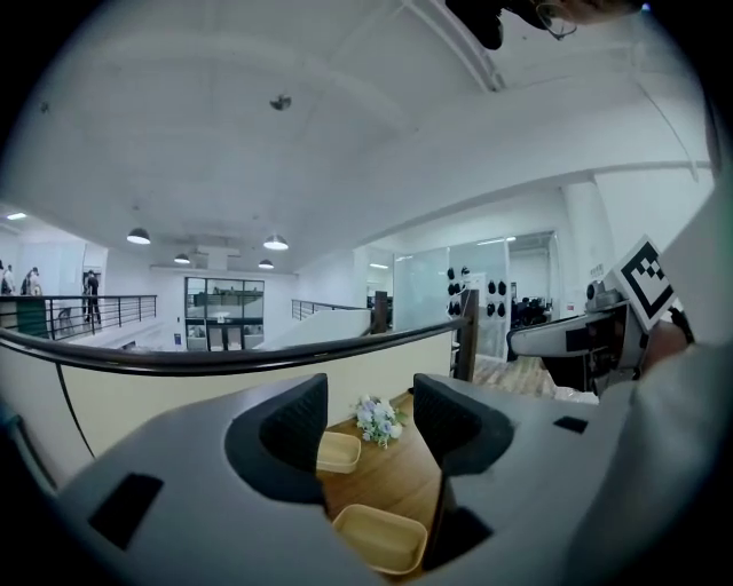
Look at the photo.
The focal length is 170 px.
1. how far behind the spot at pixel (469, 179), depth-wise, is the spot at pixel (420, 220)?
Around 61 cm deeper.
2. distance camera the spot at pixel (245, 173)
I'd estimate 240 cm.
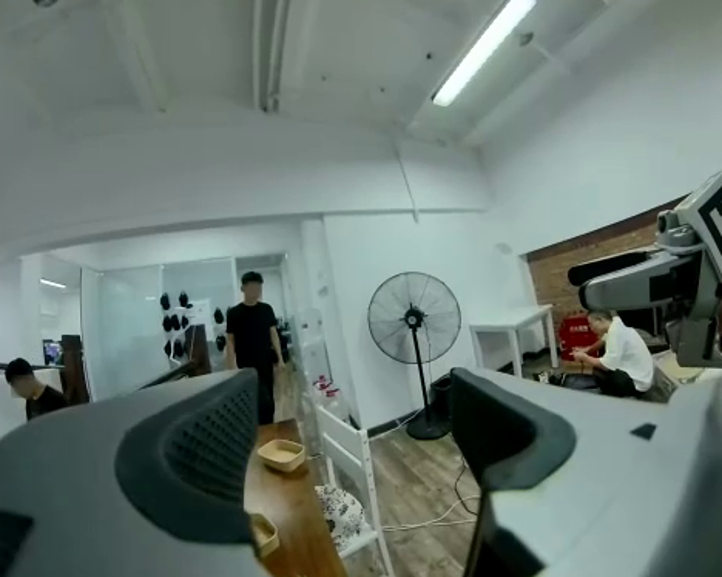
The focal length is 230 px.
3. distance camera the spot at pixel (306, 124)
I'd estimate 210 cm.
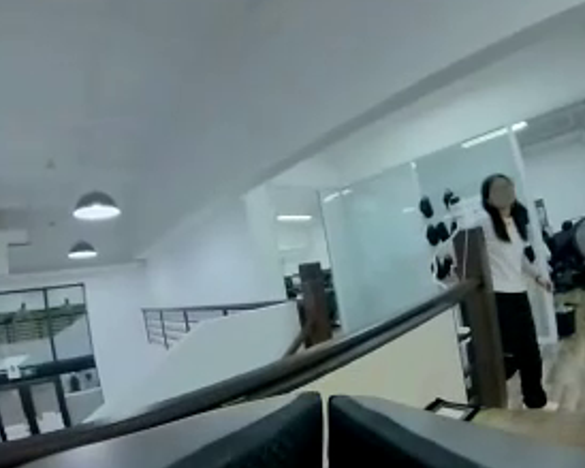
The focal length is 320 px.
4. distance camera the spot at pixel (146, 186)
I'd estimate 487 cm.
